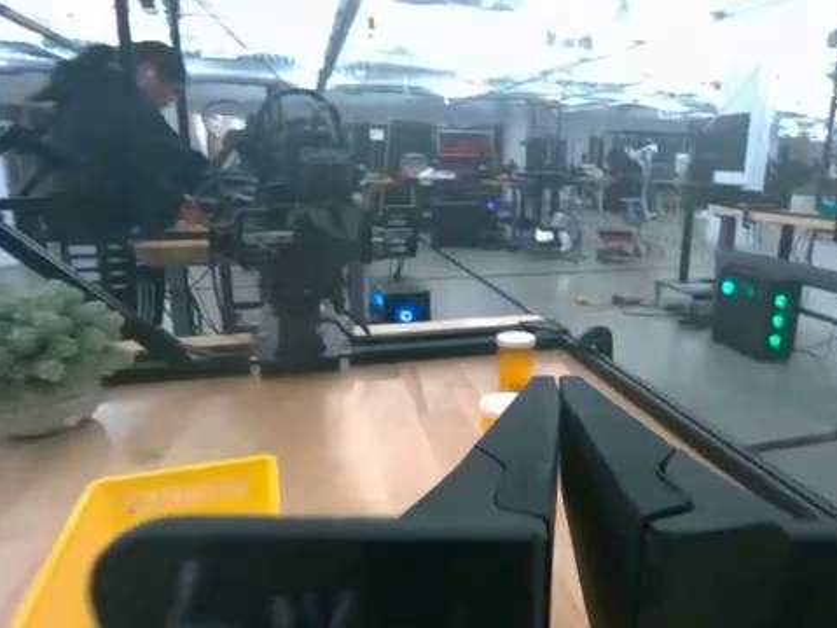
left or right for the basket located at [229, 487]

left

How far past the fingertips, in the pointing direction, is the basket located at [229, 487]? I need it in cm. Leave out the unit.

22.2

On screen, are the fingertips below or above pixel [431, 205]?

below

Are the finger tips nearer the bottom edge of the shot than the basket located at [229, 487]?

no

